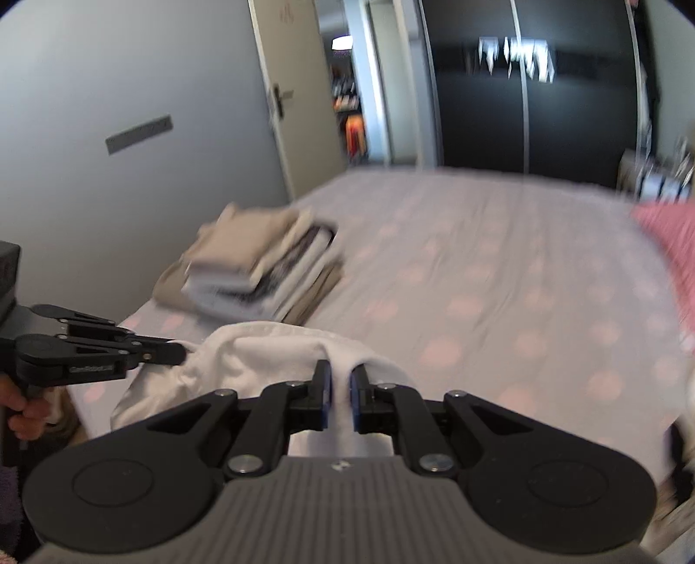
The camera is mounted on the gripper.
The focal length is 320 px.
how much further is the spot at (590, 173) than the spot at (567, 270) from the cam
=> The additional distance from the camera to the spot at (590, 173), beyond the spot at (567, 270), is 0.925 m.
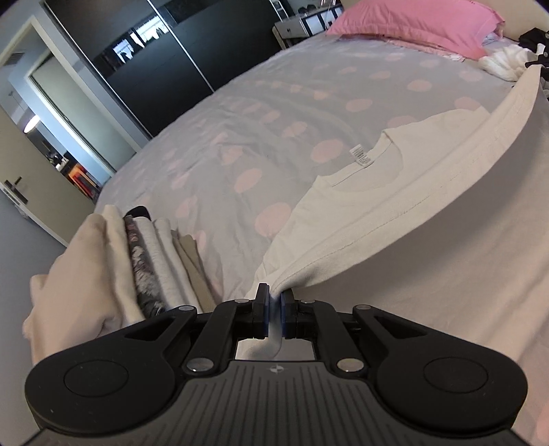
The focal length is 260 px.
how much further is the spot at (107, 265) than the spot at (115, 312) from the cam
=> The additional distance from the camera to the spot at (107, 265), beyond the spot at (115, 312), is 0.054 m.
